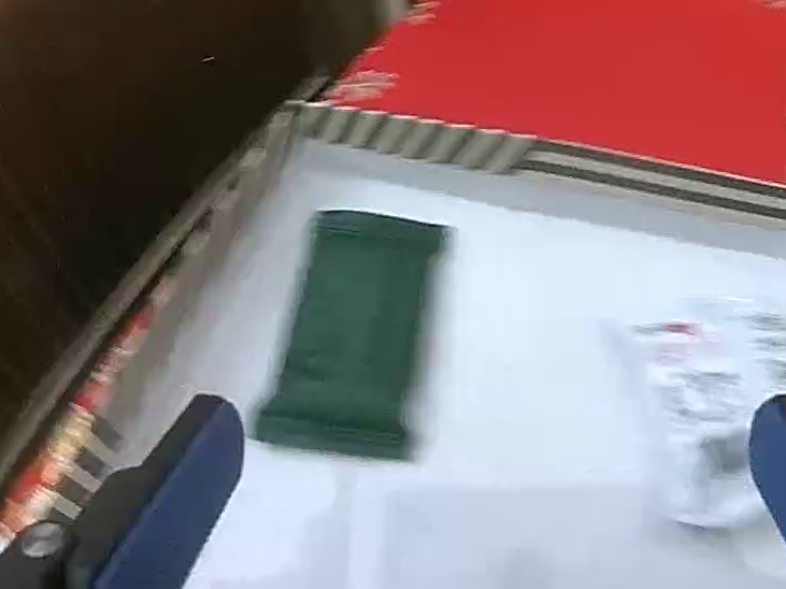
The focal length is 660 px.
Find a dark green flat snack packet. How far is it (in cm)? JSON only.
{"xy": [359, 331], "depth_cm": 21.4}
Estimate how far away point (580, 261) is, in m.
0.244
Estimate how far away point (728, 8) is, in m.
0.379
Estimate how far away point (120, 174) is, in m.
0.451
